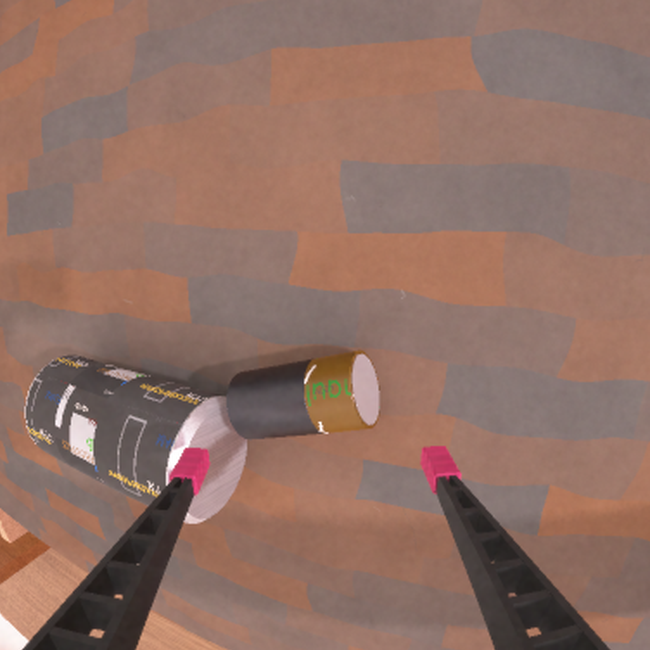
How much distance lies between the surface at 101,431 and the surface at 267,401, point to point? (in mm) ~85 millimetres
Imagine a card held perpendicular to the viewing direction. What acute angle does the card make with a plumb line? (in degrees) ~64 deg
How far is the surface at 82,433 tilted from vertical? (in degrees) ~67 deg
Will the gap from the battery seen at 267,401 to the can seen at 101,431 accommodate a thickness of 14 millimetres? No
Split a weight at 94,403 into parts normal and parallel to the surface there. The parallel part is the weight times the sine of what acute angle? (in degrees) ~52 deg
